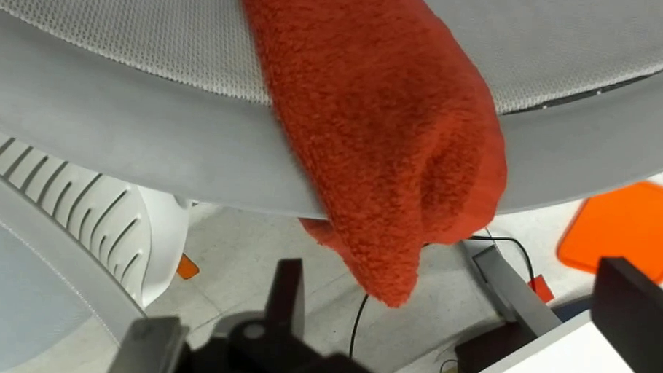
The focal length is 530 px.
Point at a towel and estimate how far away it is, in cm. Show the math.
Location: (381, 96)
Endpoints: (288, 140), (486, 85)
Apparent size = √((486 - 288)² + (140 - 85)²) = 205 px
Real size ≈ 9.0 cm
Distance = focal length · real size / apparent size = 530 · 9.0 / 205 = 23.3 cm
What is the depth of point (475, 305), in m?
1.446
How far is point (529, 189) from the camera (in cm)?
24.5
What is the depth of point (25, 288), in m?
0.757
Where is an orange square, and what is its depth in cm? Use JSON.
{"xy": [640, 222], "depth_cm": 144.5}
